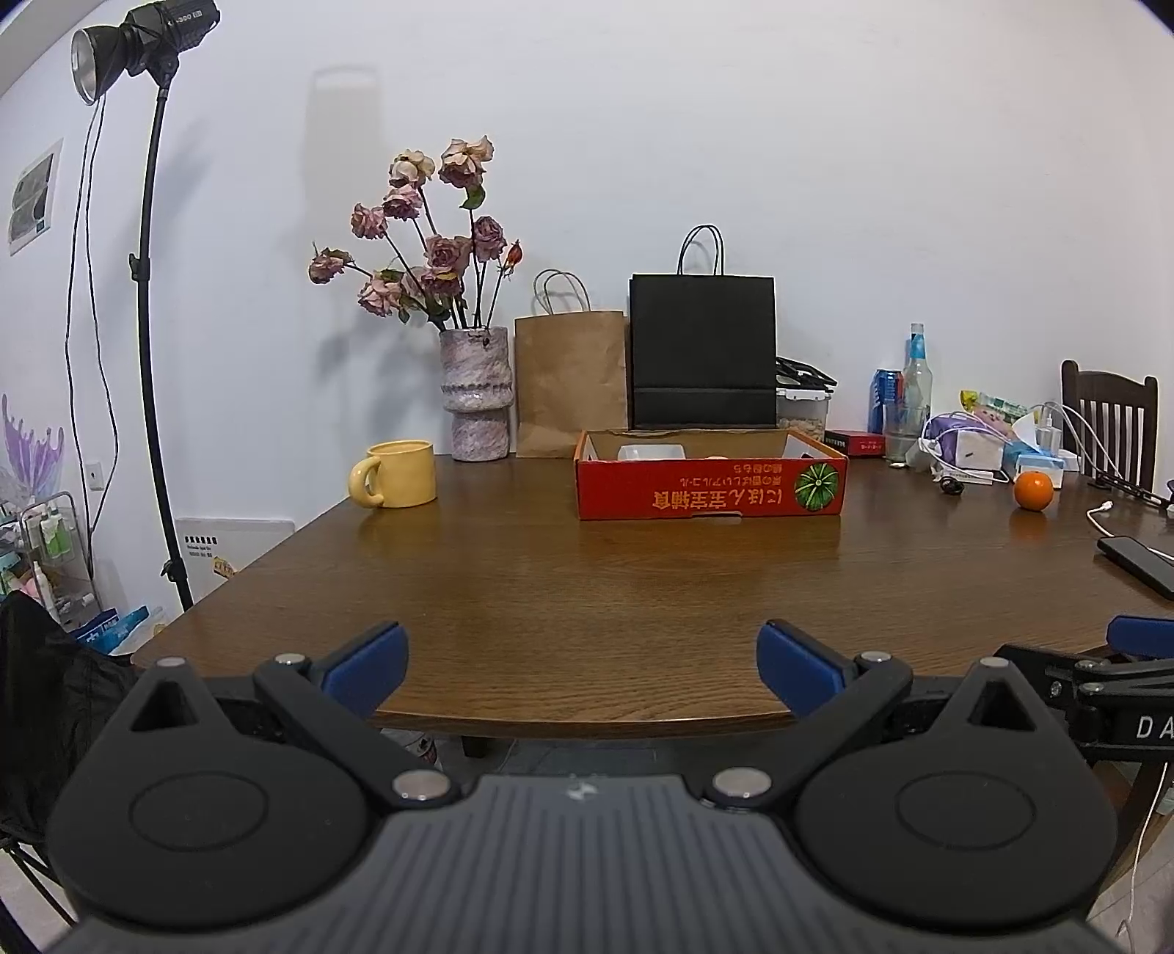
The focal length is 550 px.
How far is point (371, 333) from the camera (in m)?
1.037
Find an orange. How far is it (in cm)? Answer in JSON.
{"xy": [1033, 490], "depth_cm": 58.0}
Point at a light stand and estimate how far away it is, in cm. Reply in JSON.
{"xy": [144, 330], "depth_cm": 71.4}
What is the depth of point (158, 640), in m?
0.352
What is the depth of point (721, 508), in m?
0.622
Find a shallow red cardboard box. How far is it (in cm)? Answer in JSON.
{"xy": [710, 490], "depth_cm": 61.6}
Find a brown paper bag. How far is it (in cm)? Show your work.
Pixel: (569, 382)
Endpoints: (515, 364), (625, 362)
Size in pixels = sqrt((625 - 515)^2 + (364 - 362)^2) = 110 px
Actual size ≈ 20.6 cm
Depth = focal length * actual size / size in pixels = 550 * 20.6 / 110 = 103.0 cm
